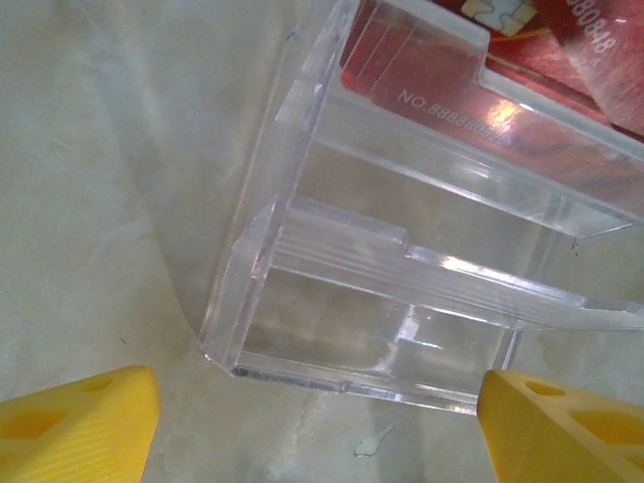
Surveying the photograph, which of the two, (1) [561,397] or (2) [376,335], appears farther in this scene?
(2) [376,335]

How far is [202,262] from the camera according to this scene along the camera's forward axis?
0.112 m

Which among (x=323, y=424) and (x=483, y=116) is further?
(x=323, y=424)

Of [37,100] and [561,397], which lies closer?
[561,397]

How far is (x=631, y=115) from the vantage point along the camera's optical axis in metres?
0.074

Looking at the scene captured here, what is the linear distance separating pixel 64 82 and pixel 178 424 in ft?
0.324

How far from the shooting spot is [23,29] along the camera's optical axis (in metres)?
0.094

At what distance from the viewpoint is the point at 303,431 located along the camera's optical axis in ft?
0.420

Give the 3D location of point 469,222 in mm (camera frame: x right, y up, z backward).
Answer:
(51, 7, -130)

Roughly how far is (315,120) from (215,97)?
0.186 ft

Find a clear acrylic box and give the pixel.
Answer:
(401, 253)

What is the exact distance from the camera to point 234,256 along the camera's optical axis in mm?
113

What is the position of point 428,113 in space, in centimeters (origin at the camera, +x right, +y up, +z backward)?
(2.4, 2.8, -8.5)

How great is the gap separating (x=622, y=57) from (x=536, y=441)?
68 mm

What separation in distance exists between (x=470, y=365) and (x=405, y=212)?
0.061 meters

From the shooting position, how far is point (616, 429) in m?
0.071

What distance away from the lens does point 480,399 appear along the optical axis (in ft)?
0.312

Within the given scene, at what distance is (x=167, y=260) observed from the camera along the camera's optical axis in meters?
0.110
